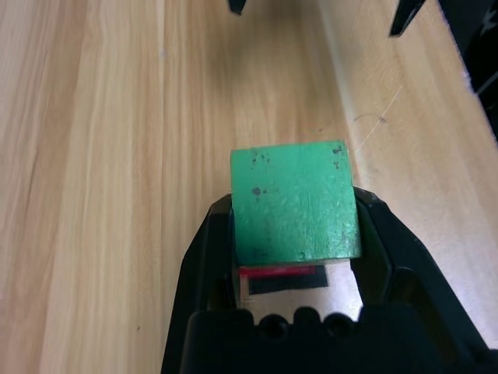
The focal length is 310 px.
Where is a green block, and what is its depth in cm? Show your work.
Position in the image: (294, 206)
Edges: (232, 209), (354, 199)
Size in pixels = sqrt((354 - 232)^2 + (209 - 199)^2) = 122 px
Actual size ≈ 4.0 cm
Depth = focal length * actual size / size in pixels = 310 * 4.0 / 122 = 10.2 cm
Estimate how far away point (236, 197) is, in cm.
10.4
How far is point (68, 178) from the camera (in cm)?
24.3
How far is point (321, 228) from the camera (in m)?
0.099
